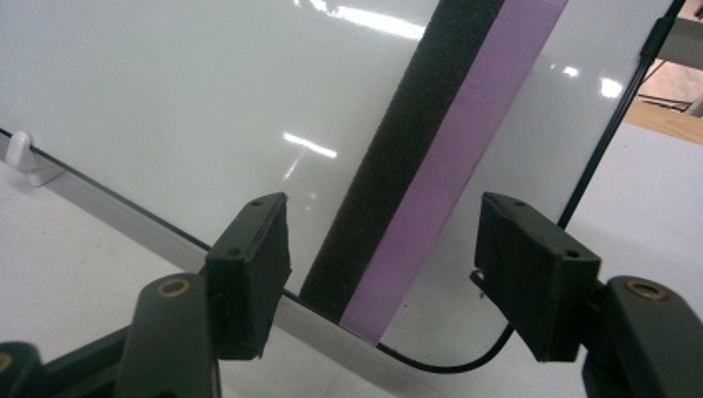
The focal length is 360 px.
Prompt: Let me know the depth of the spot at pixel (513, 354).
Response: 18.3 cm

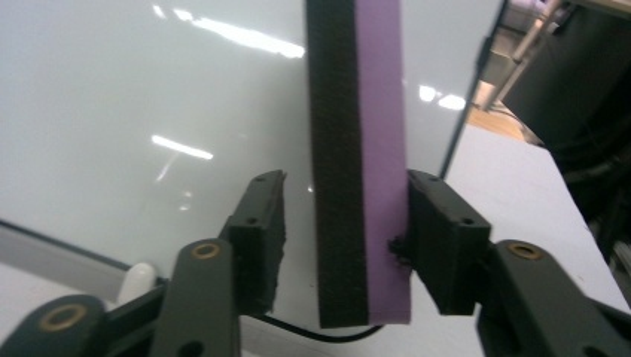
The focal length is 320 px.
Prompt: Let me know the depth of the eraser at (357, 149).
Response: 8.6 cm

